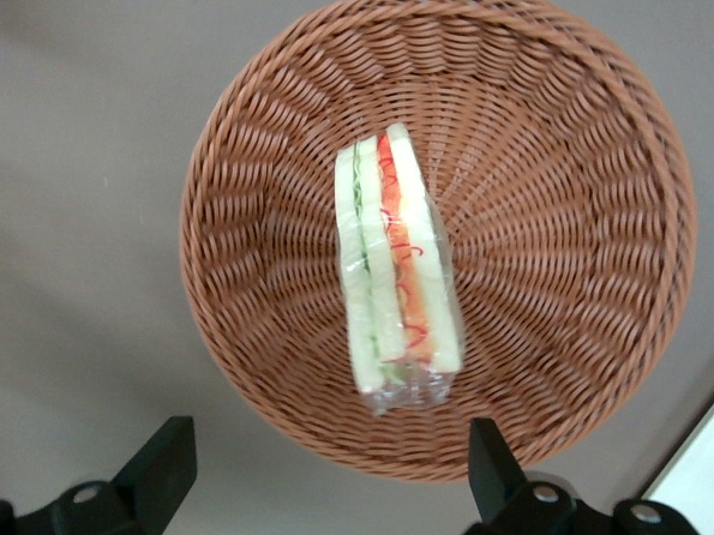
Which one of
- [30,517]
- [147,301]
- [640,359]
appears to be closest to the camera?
[30,517]

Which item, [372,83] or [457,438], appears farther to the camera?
[457,438]

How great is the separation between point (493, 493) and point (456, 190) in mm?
208

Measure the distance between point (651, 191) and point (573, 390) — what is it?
12.8 cm

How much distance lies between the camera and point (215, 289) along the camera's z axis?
11.73 inches

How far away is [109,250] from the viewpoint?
1.159 ft

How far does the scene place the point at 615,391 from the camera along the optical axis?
270 millimetres

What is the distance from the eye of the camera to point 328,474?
373 millimetres

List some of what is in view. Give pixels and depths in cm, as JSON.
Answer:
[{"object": "basket", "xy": [559, 138], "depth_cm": 28.1}, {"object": "sandwich", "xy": [395, 270], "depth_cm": 22.3}]

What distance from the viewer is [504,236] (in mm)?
296

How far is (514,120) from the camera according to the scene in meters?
0.281

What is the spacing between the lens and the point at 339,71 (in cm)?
27.3

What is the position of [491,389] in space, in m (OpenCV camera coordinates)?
(0.094, 0.086, 0.322)

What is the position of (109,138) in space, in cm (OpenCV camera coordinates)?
(-17.4, -9.1, 33.3)

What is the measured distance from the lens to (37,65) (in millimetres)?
328

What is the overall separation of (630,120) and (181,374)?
35.0 cm

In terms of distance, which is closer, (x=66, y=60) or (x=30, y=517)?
(x=30, y=517)

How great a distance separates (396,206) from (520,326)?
0.136 m
